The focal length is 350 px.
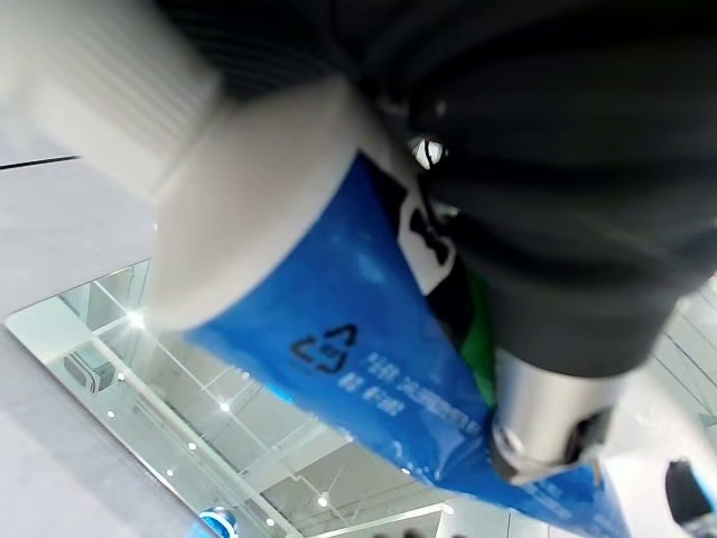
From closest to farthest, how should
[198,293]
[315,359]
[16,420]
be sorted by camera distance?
[198,293] → [315,359] → [16,420]

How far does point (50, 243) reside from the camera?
42.1 cm

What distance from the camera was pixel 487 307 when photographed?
7.7 cm

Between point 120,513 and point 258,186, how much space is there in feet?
1.36

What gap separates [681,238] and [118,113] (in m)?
0.09

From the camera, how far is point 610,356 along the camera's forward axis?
0.07m

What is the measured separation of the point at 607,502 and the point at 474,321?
0.394 ft

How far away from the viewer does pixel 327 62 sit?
60mm

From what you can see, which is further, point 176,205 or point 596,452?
point 596,452

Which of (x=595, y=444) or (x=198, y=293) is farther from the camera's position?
(x=595, y=444)

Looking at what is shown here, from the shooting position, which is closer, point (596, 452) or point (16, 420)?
point (596, 452)

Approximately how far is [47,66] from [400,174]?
0.05 metres

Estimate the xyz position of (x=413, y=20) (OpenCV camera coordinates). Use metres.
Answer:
(0.007, -0.039, 0.051)

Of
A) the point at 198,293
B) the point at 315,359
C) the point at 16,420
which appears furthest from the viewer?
the point at 16,420

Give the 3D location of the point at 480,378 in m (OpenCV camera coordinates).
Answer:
(0.028, 0.022, 0.086)

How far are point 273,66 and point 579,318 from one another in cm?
7.1

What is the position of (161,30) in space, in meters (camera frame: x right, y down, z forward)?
(-0.031, -0.039, 0.052)

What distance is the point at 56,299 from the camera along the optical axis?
0.40m

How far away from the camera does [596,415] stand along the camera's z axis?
7.9 centimetres

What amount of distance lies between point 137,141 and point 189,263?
0.80 inches

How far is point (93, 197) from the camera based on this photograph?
1.505ft

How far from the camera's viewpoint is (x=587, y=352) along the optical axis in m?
0.07

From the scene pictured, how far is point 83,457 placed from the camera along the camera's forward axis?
33.5 centimetres
